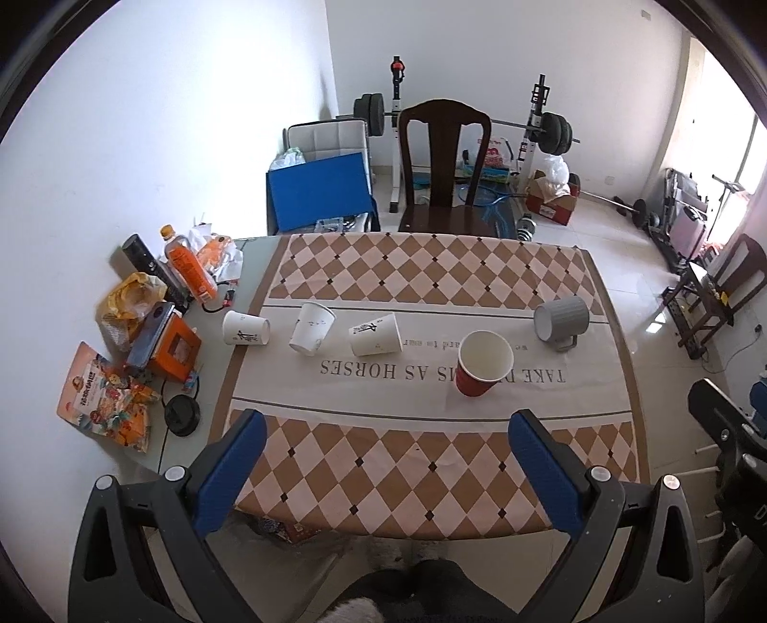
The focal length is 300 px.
the checkered cloth at (x=358, y=481)/the grey ribbed mug at (x=560, y=321) closer to camera:
the checkered cloth
distance between the white paper cup at (x=315, y=321) and the grey ribbed mug at (x=560, y=321):
0.479 m
the white paper cup at (x=315, y=321) width (real):
0.063 m
